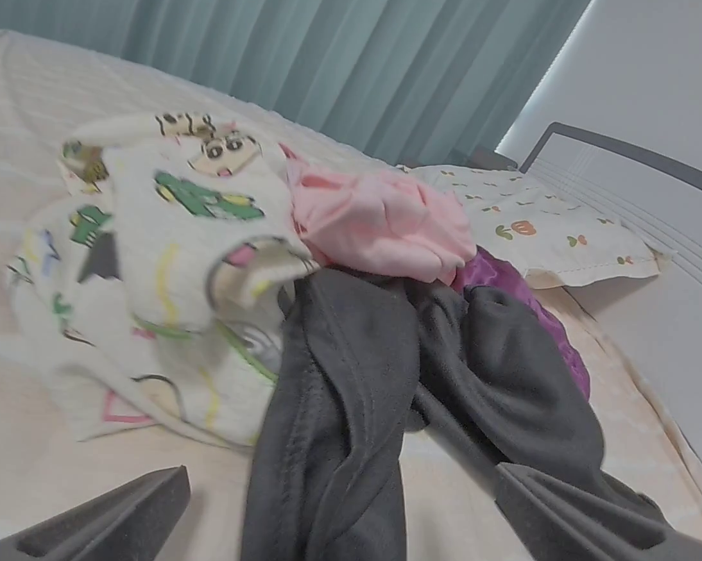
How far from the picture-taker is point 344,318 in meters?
0.137

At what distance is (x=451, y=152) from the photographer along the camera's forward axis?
149.1 centimetres

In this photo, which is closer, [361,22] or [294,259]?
[294,259]

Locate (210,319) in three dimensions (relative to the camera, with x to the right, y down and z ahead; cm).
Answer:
(-4.0, 1.1, 9.0)

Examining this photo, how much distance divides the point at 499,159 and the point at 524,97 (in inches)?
14.72

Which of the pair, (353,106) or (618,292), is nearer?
(618,292)

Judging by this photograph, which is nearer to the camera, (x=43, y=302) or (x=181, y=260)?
(x=181, y=260)

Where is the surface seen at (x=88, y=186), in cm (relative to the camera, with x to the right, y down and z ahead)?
(-19.3, -7.4, 20.3)

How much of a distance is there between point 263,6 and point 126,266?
148.1 centimetres

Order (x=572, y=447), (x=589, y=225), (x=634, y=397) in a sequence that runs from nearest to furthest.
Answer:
(x=572, y=447) < (x=634, y=397) < (x=589, y=225)

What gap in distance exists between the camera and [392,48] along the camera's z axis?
1.209 metres

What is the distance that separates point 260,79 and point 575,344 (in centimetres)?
139.9

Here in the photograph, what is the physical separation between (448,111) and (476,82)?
182mm

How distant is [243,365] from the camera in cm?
10.8

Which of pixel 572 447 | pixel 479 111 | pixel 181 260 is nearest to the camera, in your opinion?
pixel 181 260

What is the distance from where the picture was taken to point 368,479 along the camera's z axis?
112mm

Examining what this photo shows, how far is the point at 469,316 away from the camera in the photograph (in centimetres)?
20.5

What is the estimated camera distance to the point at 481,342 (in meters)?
0.188

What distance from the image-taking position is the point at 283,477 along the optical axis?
0.092 m

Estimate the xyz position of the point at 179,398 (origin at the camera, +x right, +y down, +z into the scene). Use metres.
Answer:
(-0.063, 0.043, 0.109)

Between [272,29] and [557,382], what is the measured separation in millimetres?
1490

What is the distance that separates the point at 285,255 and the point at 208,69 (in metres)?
1.481

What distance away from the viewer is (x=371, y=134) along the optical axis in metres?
1.406
